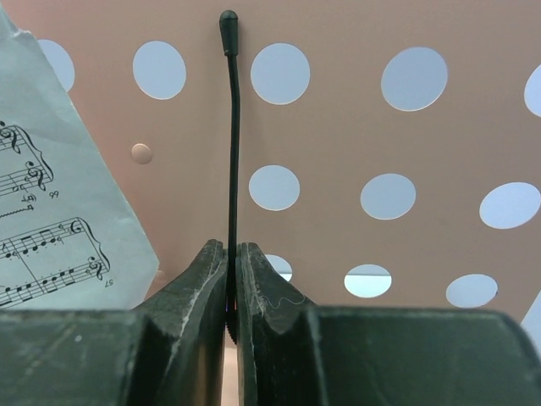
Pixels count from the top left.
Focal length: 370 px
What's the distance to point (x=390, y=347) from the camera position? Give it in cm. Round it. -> 3 centimetres
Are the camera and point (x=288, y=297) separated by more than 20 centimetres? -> no
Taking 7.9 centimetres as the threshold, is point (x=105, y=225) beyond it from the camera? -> yes
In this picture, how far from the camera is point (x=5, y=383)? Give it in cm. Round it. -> 3 centimetres
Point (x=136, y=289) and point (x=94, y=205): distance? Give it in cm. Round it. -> 5 centimetres
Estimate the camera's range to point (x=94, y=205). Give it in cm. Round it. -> 14 centimetres
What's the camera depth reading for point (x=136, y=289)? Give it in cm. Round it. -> 17 centimetres
